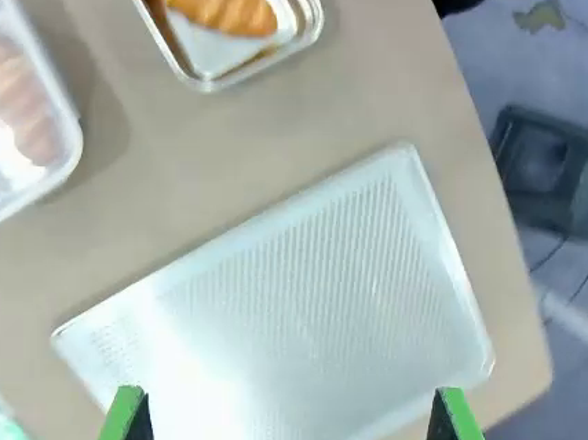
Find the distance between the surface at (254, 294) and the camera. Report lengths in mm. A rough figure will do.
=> Close to 488 mm.
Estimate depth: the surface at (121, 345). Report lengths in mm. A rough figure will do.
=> The surface at (121, 345) sits about 475 mm away.
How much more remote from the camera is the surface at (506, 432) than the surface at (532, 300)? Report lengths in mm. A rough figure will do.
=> By about 1213 mm.
